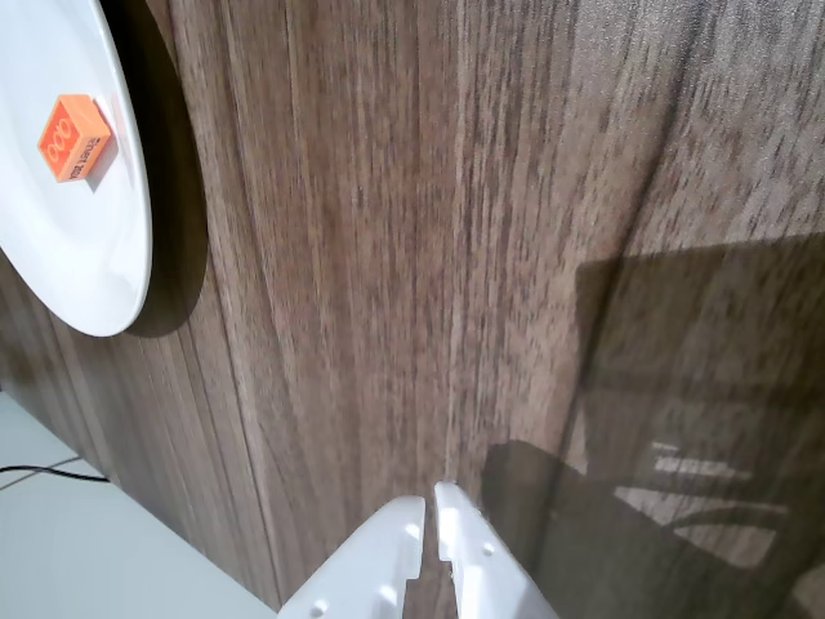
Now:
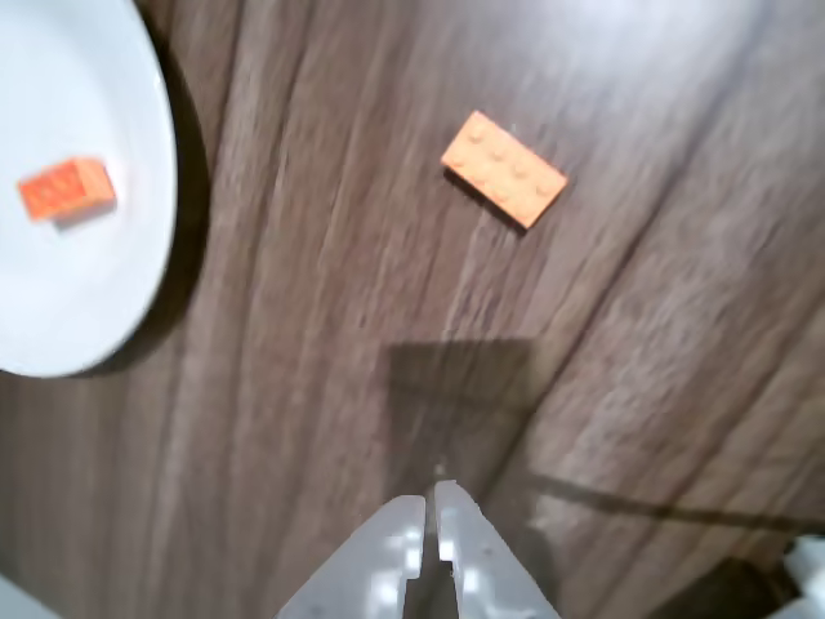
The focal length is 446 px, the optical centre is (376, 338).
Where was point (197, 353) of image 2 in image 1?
[230, 288]
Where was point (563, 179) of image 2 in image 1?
out of view
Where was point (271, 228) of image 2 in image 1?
[242, 108]
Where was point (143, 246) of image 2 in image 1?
[133, 175]
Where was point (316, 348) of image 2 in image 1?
[327, 249]
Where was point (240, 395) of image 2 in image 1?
[276, 325]
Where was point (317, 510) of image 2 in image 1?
[382, 448]
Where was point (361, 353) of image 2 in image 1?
[374, 241]
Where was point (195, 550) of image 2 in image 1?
[290, 494]
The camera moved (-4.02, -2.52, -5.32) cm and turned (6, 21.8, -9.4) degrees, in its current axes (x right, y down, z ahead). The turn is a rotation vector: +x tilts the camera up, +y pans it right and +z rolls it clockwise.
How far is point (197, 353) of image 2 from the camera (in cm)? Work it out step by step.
Same point in image 1: (230, 288)
Lens distortion: small
With the camera's turn undone = (230, 288) rotated by (-6, -21.8, 9.4) degrees = (16, 285)
Disparity in x = 16 - 197 = -181 px
Pixels from centre = 16 - 376 = -360 px
Depth = (focal length · move right - pixels from centre · move ahead) / disparity = (446 · (-4.02) - (-360) · (-5.32)) / (-181) = (-1792.92 - 1915.2) / (-181) = -3708.12 / (-181) = 20.5 cm
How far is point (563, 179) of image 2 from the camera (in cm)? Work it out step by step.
Same point in image 1: out of view, so can't triangulate
Depth ≈ 12.7 cm
